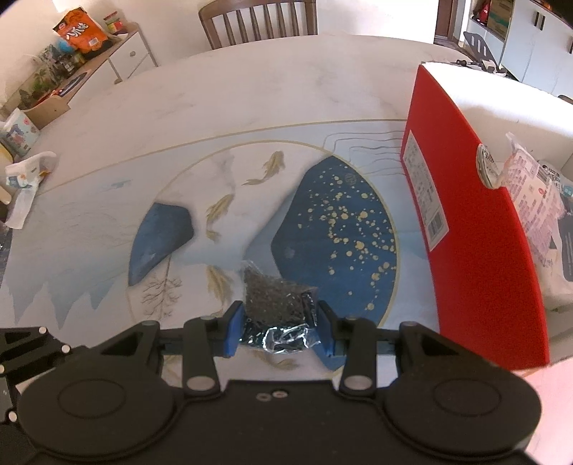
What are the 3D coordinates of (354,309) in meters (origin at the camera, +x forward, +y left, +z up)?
(0.185, -0.053, -0.047)

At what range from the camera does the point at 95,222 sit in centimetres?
26.4

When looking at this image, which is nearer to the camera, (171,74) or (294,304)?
(294,304)

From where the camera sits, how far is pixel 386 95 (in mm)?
285

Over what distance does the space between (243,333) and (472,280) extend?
13.2cm

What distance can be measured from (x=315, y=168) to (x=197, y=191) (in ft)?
0.385

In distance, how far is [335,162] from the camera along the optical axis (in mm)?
245

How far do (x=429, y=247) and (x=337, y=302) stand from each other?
0.086m

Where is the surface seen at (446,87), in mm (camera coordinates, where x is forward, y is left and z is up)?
(155, -131, 125)

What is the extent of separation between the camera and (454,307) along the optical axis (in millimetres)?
145

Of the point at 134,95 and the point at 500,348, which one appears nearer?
the point at 500,348

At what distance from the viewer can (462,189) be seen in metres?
0.130

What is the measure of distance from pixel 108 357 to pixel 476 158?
17.8 centimetres

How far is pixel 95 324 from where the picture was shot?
0.207 metres

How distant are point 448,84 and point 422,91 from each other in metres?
0.031

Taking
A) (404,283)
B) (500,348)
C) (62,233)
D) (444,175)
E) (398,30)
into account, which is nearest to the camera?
(500,348)

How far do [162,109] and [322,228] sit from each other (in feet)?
1.036

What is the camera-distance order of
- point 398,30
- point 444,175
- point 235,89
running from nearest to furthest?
point 444,175, point 235,89, point 398,30

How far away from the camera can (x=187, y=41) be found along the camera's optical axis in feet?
2.797

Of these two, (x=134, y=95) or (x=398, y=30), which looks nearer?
(x=134, y=95)

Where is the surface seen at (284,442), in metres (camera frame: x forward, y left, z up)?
(0.041, -0.001, -0.038)

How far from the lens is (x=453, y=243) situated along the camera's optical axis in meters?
0.147

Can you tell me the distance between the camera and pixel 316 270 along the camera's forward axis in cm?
20.2
